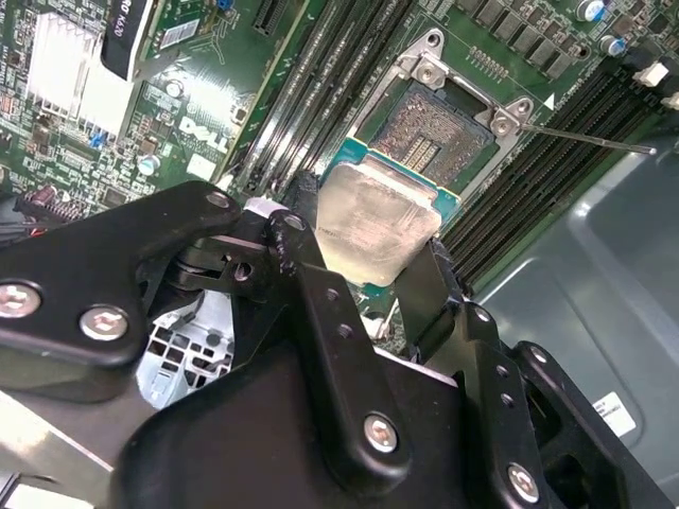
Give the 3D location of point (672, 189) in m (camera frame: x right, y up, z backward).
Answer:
(0.154, 0.029, -0.191)

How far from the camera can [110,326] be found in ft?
0.20

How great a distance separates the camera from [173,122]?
21.3cm

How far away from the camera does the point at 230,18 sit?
0.19m

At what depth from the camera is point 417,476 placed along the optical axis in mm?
66

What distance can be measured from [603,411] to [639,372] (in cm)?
2.1

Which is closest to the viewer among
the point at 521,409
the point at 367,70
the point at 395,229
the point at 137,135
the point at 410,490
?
the point at 410,490

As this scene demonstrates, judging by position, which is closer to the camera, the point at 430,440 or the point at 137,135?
the point at 430,440

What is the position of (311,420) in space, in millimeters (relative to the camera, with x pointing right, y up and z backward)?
(-4, -26, -66)

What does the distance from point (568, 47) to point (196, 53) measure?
17.0cm

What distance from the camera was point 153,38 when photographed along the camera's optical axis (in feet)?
0.42

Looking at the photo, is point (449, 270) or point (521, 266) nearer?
point (449, 270)

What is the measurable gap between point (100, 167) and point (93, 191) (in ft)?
0.06

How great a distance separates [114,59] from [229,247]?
82 mm

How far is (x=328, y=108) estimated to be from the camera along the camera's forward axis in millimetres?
206

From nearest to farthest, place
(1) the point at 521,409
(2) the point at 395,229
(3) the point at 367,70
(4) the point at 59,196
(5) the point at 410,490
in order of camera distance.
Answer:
(5) the point at 410,490, (1) the point at 521,409, (2) the point at 395,229, (3) the point at 367,70, (4) the point at 59,196

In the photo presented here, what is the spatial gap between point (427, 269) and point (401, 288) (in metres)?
0.01

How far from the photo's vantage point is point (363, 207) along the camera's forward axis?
0.459 feet

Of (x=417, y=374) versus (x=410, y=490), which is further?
(x=417, y=374)

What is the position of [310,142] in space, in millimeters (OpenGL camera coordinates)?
(-14, 56, -215)

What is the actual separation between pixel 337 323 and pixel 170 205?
0.152ft

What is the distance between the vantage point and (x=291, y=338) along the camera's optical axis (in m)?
0.08

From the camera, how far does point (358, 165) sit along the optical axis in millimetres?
133
